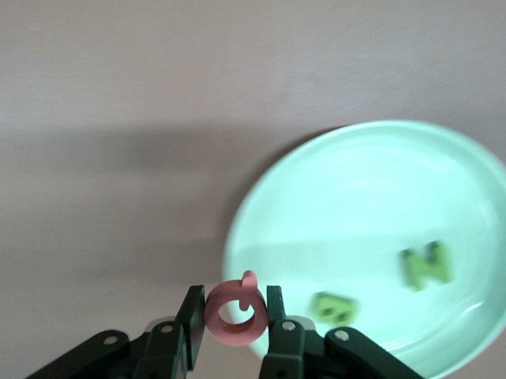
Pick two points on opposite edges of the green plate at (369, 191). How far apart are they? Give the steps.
Physical span ≈ 13.5 cm
Edge pixels: (356, 304), (429, 124)
Span in pixels = √((429 − 356)² + (304 − 124)²) = 194 px
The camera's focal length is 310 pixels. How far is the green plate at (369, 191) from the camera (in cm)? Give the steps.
Depth = focal length × physical span / span in pixels = 310 × 13.5 / 194 = 21.6 cm
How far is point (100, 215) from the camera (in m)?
0.221
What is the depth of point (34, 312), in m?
0.241
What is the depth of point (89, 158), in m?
0.212
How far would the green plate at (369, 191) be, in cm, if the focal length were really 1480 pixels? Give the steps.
Depth = focal length × physical span / span in pixels = 1480 × 13.5 / 194 = 103.0 cm
